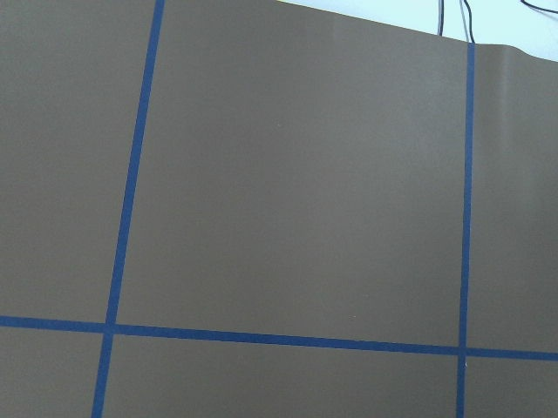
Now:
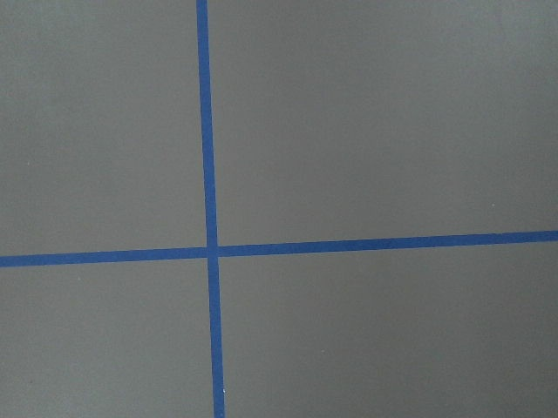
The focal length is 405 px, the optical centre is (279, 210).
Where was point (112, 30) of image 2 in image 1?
[57, 119]
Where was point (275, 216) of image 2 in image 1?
[172, 303]
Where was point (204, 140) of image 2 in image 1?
[121, 228]
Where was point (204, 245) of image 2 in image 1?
[103, 321]
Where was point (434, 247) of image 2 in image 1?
[303, 346]
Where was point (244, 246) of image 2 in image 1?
[140, 327]
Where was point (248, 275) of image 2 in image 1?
[138, 354]
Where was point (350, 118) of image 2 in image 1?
[251, 229]
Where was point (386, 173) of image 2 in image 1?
[273, 279]
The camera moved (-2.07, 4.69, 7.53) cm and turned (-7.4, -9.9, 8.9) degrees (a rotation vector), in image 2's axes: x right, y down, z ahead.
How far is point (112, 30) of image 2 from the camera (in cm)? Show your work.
Match in image 1: (57, 119)
Lens distortion: small
With the camera's turn undone = (57, 119) rotated by (7.4, 9.9, -8.9) degrees = (121, 101)
Shift in y = 101 − 30 = 71 px
Pixels from centre = 101 − 210 = -109 px
Depth = (focal length × move down − pixels from centre × move ahead) ÷ shift = (405 × 4.69 − (-109) × 7.53) ÷ 71 = (1899.45 − (-820.77)) ÷ 71 = 2720.22 ÷ 71 = 38.3 cm
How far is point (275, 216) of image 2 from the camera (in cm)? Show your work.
Match in image 1: (172, 303)
Lens distortion: small
With the camera's turn undone = (172, 303) rotated by (7.4, 9.9, -8.9) degrees = (256, 257)
Shift in y = 257 − 216 = 41 px
Pixels from centre = 257 − 210 = 47 px
Depth = (focal length × move down − pixels from centre × move ahead) ÷ shift = (405 × 4.69 − 47 × 7.53) ÷ 41 = (1899.45 − 353.91) ÷ 41 = 1545.54 ÷ 41 = 37.7 cm
